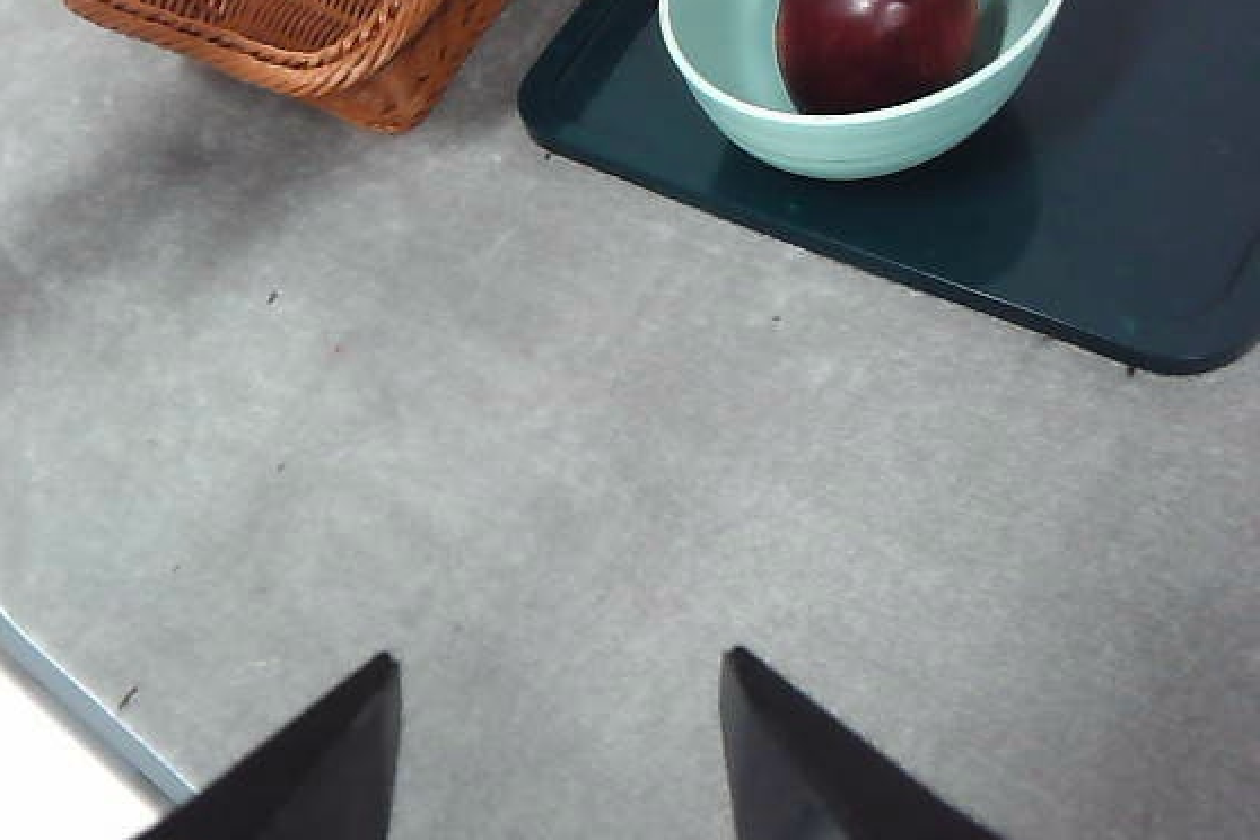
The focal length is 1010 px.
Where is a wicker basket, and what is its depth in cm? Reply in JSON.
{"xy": [301, 3], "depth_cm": 46.3}
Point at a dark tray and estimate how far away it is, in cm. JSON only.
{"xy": [1127, 195], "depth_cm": 31.3}
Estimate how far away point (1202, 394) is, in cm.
28.5
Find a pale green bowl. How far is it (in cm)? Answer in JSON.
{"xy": [811, 134], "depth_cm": 29.7}
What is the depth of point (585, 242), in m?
0.371
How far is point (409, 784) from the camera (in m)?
0.303
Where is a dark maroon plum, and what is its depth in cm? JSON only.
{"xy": [877, 7], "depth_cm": 30.3}
